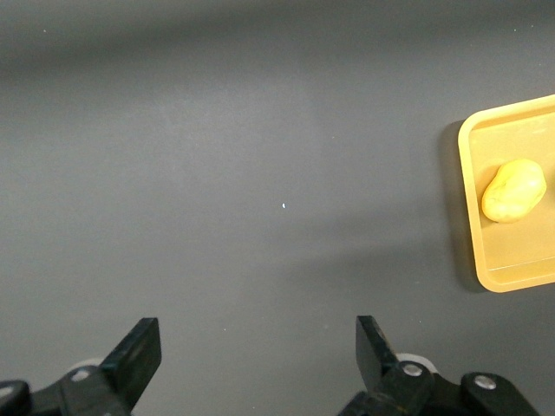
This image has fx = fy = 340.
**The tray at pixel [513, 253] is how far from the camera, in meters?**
Approximately 0.508 m

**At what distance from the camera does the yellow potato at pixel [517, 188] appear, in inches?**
Approximately 17.8 in

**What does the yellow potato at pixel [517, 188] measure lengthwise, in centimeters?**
Approximately 9.1 cm

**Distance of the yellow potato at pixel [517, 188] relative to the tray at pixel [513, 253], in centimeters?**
Approximately 11.6 cm

